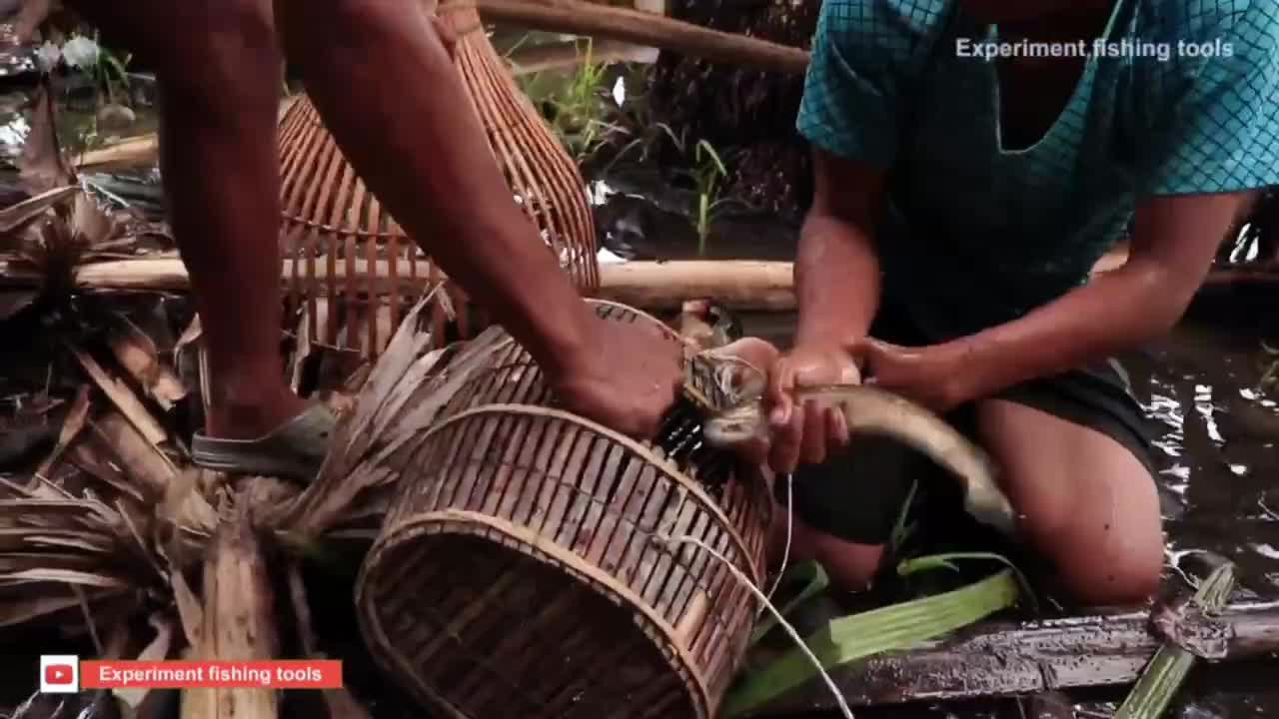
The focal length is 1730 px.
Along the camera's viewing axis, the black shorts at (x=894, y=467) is 200.3 cm out.
